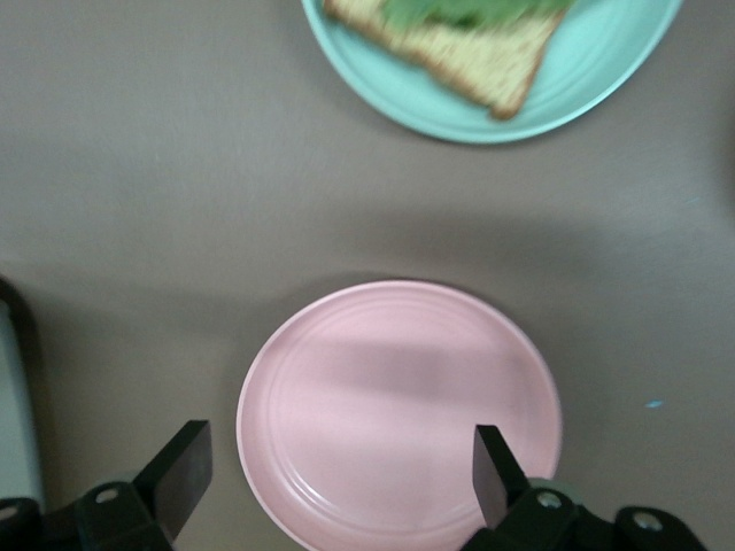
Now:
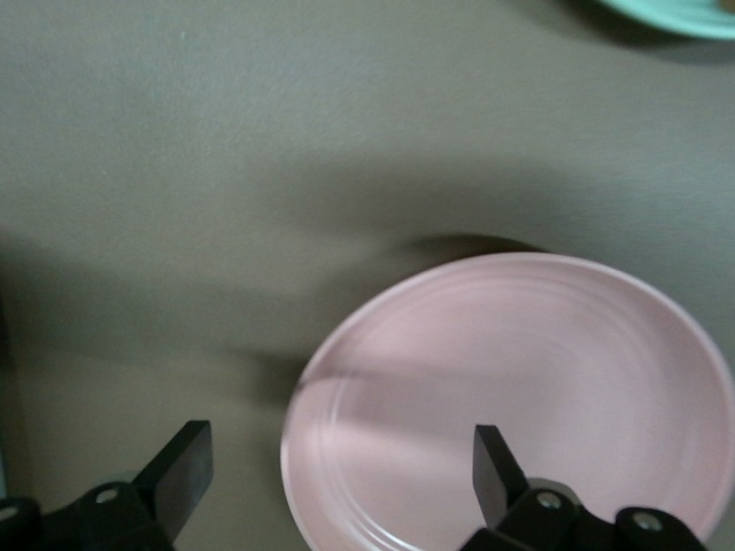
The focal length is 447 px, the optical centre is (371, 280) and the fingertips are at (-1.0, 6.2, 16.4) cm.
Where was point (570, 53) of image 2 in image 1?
[397, 149]
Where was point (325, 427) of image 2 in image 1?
[272, 401]
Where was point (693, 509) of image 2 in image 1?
[537, 456]
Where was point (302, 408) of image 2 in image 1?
[255, 386]
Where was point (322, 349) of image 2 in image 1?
[270, 341]
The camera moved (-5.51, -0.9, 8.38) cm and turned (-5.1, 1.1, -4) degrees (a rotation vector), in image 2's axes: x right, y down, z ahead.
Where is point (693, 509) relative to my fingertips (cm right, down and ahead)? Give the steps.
In image 1: (537, 456)
Lens distortion: small
Corrected for the turn = (537, 456) rotated by (5.1, -1.1, 4) degrees = (512, 421)
Shift in x = 512 − 693 = -181 px
Pixels from centre = 512 − 371 = 141 px
Depth = (focal length × move right − pixels from centre × move ahead) / shift = (447 × (-5.51) − 141 × 8.38) / (-181) = (-2462.97 − 1181.58) / (-181) = -3644.55 / (-181) = 20.1 cm
Right of the camera ≈ 14.6 cm
Down from the camera ≈ 10.4 cm
From the fingertips = (right, down, depth) − fingertips = (14.6, 10.4, 20.1) − (-1.0, 6.2, 16.4) = (15.6, 4.2, 3.7) cm
Would the fingertips close on that exact spot? no
